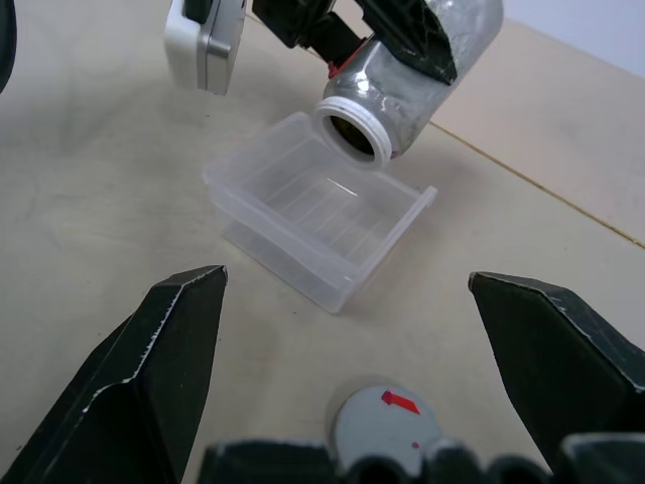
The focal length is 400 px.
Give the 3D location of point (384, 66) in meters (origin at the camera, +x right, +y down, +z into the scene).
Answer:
(0.032, -0.083, 0.186)

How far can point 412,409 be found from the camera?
0.556ft

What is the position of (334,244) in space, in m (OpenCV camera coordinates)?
(0.010, 0.001, 0.233)

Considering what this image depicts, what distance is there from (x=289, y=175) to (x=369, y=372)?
0.13 m

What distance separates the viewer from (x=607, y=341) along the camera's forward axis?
6.4 cm

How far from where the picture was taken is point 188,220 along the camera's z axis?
0.743ft

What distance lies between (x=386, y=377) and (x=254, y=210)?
0.10m

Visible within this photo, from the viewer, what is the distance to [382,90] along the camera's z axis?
18.5 cm

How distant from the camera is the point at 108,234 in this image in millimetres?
208

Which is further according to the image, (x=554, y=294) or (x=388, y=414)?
(x=388, y=414)

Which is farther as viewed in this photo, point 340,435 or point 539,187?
point 539,187

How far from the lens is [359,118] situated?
0.18m

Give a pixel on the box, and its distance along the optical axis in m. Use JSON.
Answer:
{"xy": [316, 217], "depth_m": 0.244}

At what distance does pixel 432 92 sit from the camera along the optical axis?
7.55 inches

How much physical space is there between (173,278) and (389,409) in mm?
121

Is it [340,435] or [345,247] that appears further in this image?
[345,247]

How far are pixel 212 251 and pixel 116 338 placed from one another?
0.500 ft

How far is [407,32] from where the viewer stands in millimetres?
178
